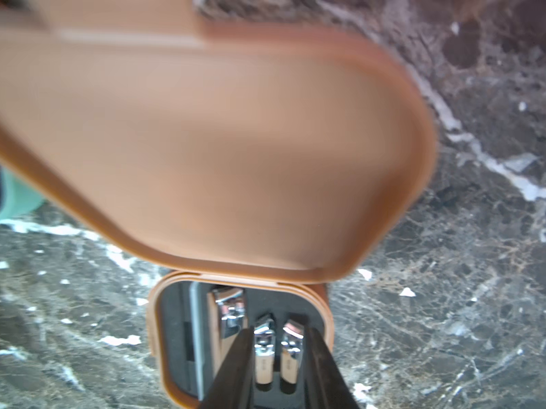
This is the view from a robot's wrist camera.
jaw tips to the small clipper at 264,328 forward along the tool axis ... 0.029m
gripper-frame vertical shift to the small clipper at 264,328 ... 0.030m down
